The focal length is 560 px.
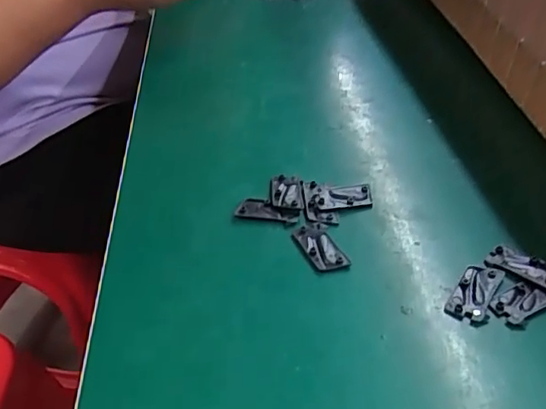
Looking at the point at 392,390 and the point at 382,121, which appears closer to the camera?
the point at 392,390

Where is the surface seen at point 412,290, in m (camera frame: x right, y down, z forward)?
(0.065, 0.040, 0.257)

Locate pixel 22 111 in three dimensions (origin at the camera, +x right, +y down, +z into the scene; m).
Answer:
(-0.259, -0.096, 0.574)

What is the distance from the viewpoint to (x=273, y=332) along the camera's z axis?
24.3 cm

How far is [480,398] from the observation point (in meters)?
0.216

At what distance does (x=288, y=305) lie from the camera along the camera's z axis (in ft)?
0.835

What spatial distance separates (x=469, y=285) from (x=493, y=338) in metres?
0.028

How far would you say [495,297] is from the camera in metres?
0.251

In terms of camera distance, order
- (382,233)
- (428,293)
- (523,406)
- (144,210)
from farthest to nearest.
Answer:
(144,210) → (382,233) → (428,293) → (523,406)

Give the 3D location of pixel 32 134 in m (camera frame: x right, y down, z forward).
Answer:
(-0.249, -0.073, 0.576)

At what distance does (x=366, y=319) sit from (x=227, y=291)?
2.58 inches

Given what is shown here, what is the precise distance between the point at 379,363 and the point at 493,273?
76mm

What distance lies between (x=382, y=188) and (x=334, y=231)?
4.7 cm

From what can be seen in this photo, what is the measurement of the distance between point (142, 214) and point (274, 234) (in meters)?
0.099

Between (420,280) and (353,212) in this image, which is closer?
(420,280)

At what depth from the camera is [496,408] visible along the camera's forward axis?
0.698ft

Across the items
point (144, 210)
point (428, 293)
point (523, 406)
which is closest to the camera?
point (523, 406)

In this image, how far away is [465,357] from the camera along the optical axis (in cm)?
23.0

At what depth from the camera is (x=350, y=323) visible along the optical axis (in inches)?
9.59

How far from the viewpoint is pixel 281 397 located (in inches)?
8.69

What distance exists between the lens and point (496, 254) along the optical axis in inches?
10.72

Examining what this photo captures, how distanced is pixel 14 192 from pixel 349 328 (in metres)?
0.469

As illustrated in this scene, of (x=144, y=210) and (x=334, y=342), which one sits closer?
(x=334, y=342)
